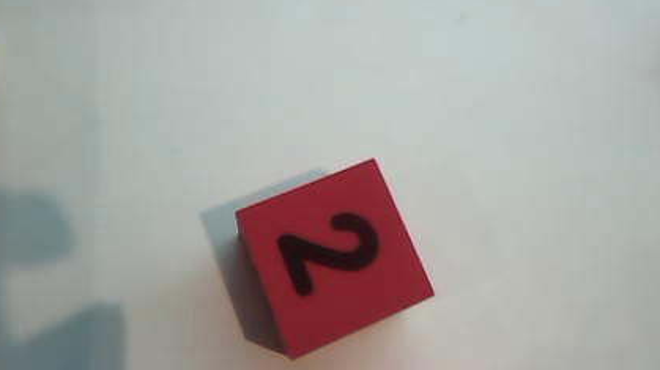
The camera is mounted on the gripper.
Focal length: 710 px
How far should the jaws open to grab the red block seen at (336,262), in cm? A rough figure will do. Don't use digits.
Five centimetres
